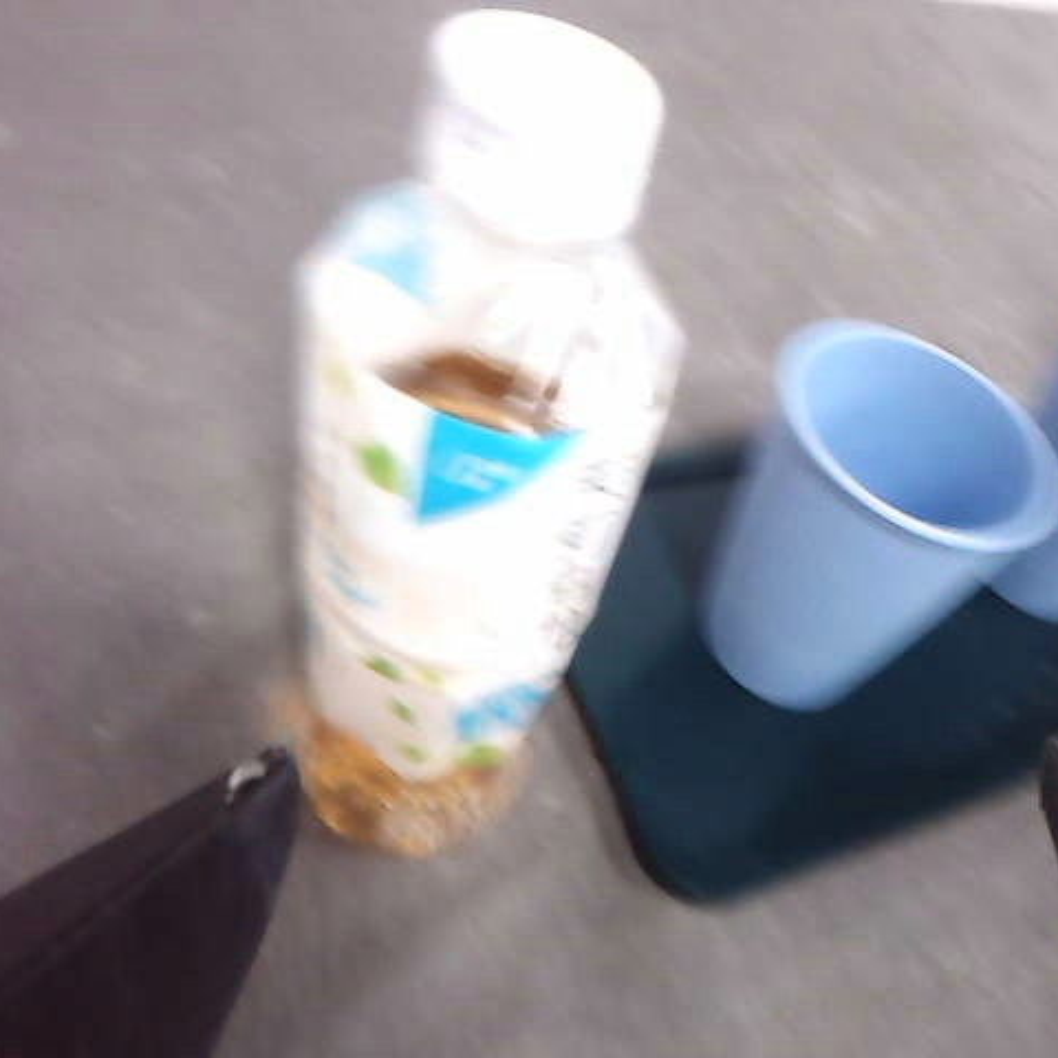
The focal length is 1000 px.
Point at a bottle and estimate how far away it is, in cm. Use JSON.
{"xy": [492, 342], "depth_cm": 15.3}
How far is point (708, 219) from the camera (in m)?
0.511
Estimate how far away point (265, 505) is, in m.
0.329
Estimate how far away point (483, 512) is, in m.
0.166
